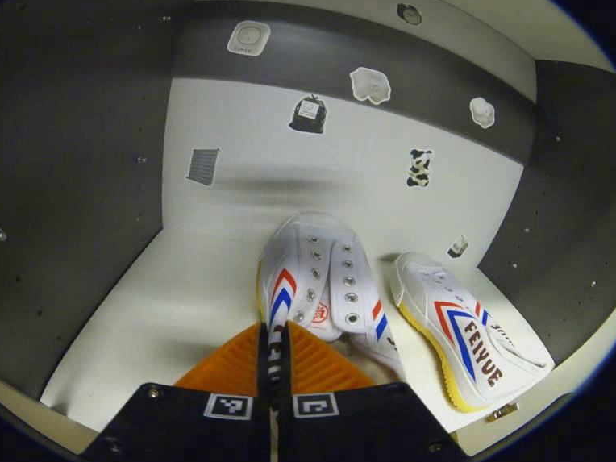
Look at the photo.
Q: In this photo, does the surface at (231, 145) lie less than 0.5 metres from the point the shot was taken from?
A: yes
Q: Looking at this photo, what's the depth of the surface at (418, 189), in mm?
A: 283 millimetres
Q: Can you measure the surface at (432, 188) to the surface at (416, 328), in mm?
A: 181 millimetres
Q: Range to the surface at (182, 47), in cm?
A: 16.0 centimetres
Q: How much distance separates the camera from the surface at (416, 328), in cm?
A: 21.6 centimetres
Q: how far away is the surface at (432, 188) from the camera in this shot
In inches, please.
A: 11.2 inches
